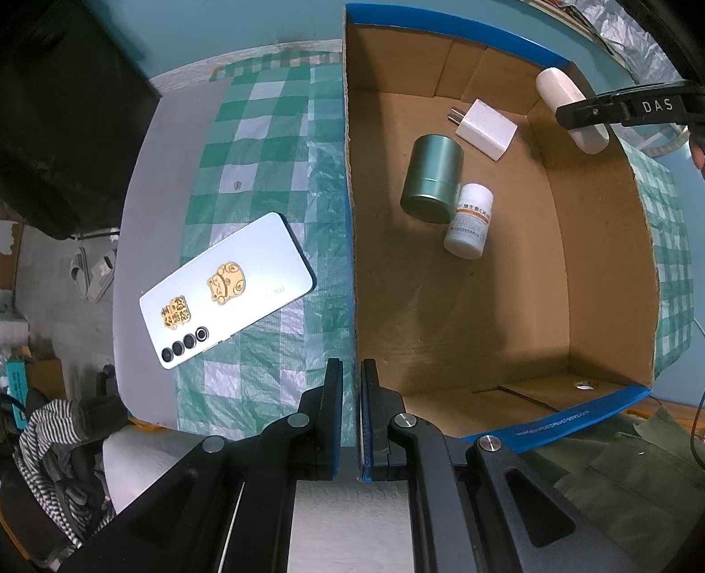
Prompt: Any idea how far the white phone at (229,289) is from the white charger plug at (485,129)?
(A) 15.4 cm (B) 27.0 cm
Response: (B) 27.0 cm

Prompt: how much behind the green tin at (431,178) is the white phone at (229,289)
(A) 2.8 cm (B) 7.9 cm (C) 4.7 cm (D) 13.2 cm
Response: (A) 2.8 cm

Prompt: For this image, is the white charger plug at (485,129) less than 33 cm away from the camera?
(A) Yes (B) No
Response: (A) Yes

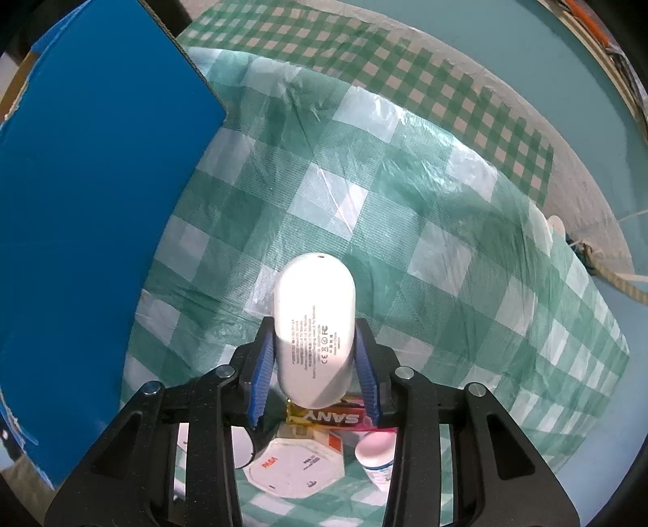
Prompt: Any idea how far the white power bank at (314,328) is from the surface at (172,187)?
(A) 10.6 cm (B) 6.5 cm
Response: (A) 10.6 cm

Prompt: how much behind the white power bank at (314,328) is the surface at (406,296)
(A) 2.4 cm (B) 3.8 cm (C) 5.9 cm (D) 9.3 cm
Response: (A) 2.4 cm

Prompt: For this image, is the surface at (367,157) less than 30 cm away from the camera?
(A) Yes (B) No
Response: (A) Yes

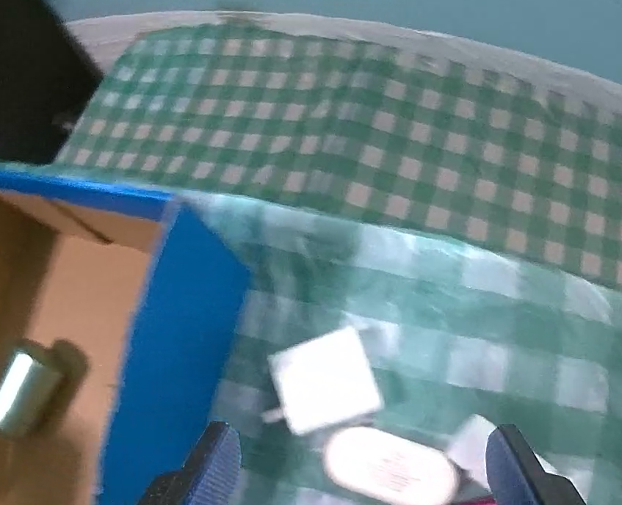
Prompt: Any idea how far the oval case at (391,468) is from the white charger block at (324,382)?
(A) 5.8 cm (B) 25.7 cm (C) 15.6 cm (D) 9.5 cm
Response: (A) 5.8 cm

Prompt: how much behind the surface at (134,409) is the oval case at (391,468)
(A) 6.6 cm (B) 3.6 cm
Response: (B) 3.6 cm

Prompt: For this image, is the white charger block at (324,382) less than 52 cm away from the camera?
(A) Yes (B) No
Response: (A) Yes

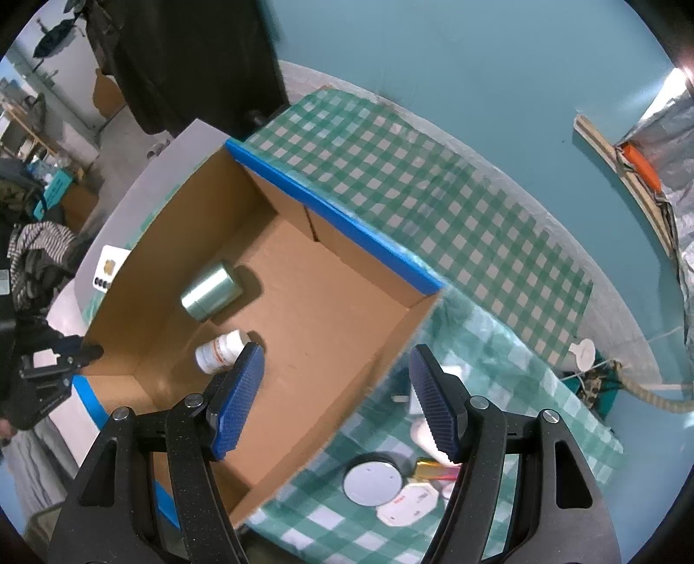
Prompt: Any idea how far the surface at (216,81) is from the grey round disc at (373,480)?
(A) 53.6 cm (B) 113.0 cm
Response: (B) 113.0 cm

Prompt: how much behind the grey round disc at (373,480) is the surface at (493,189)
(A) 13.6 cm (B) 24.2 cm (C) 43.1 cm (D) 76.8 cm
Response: (C) 43.1 cm

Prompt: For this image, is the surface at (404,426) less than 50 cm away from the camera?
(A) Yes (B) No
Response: (A) Yes

